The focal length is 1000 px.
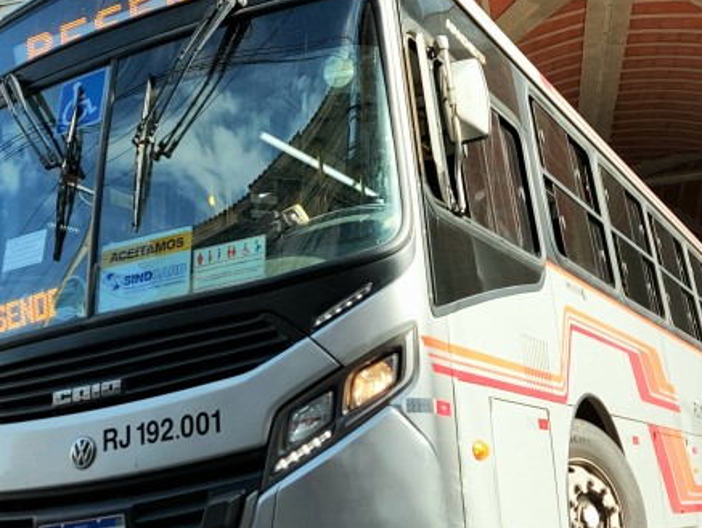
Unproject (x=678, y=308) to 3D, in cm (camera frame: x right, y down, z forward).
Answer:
(250, 34, 762)

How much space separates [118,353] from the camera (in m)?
3.68

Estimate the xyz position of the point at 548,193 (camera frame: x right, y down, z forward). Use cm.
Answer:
(104, -37, 526)

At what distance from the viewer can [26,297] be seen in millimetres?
4042

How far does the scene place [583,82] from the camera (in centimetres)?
1673

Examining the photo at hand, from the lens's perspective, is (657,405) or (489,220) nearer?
(489,220)

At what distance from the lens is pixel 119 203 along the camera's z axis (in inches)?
154

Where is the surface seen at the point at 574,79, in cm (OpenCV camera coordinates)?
(372, -308, 1661)

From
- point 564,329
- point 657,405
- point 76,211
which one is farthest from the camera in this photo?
point 657,405

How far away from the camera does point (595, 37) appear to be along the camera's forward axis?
1501cm

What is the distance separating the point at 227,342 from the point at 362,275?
54cm

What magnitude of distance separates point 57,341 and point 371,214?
4.31ft

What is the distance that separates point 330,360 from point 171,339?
0.62 meters

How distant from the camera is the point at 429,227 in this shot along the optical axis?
376 cm

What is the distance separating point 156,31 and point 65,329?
131 centimetres

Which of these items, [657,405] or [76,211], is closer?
[76,211]

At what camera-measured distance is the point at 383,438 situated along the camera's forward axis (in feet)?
10.9

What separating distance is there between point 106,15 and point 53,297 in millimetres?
1334

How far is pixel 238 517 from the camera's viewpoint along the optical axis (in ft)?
11.0

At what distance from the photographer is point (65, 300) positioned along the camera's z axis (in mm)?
3908

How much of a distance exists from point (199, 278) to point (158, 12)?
4.25 feet

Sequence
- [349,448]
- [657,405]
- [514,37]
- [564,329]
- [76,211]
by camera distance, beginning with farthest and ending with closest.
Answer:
[514,37] > [657,405] > [564,329] > [76,211] > [349,448]

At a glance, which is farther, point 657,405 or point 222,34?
point 657,405
